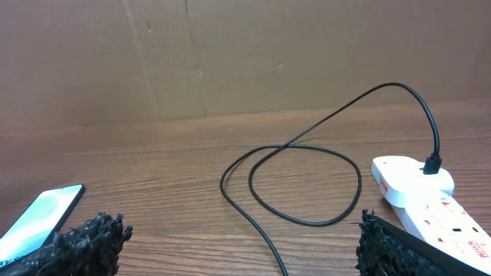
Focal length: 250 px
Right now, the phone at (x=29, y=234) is 40.4 cm from the gripper tips.
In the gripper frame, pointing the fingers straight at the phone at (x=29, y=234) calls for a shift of 30.1 cm to the left and 19.7 cm down.
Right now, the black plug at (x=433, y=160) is 27.6 cm from the gripper tips.
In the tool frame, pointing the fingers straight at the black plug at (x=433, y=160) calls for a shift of 21.0 cm to the right and 6.7 cm down.
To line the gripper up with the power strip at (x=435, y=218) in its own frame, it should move 20.6 cm to the right and 12.0 cm down.
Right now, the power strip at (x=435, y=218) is 27.5 cm from the gripper tips.
